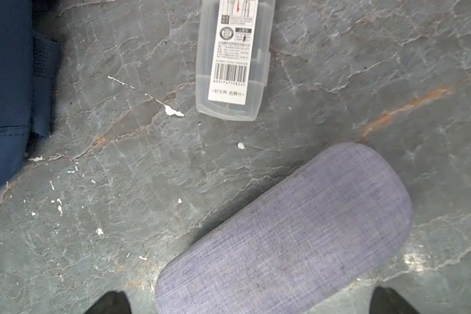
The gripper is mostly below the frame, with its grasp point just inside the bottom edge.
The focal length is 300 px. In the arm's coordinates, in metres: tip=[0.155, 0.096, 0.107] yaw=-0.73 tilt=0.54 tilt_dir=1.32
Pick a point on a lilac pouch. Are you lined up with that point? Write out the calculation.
Lilac pouch: pixel (325, 227)
Where the gripper would land: (279, 235)
Error right in the image ≈ 0.024 m
Error up in the image ≈ 0.006 m
Image right, in the arm's axes = (cos(yaw), sin(yaw)) = (cos(-0.73), sin(-0.73)) = (0.745, -0.667)
Image up, in the arm's axes = (-sin(yaw), cos(yaw)) = (0.667, 0.745)
Move = error right * image right + error up * image up = 0.024 * (0.745, -0.667) + 0.006 * (0.667, 0.745) = (0.022, -0.012) m
New position = tip + move = (0.155, 0.096) + (0.022, -0.012) = (0.177, 0.084) m
Length of the move = sqrt(0.022^2 + (-0.012)^2) = 0.025 m
Lined up (within 0.02 m)? 0.025 >= 0.02, so no
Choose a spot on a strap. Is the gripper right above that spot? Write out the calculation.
Strap: pixel (46, 48)
Where the gripper would land: (279, 235)
Error right in the image ≈ -0.172 m
Error up in the image ≈ 0.109 m
Image right, in the arm's axes = (cos(yaw), sin(yaw)) = (cos(-0.73), sin(-0.73)) = (0.745, -0.667)
Image up, in the arm's axes = (-sin(yaw), cos(yaw)) = (0.667, 0.745)
Move = error right * image right + error up * image up = -0.172 * (0.745, -0.667) + 0.109 * (0.667, 0.745) = (-0.055, 0.196) m
New position = tip + move = (0.155, 0.096) + (-0.055, 0.196) = (0.100, 0.292) m
Length of the move = sqrt((-0.055)^2 + 0.196^2) = 0.204 m
Lined up (within 0.02 m)? 0.204 >= 0.02, so no
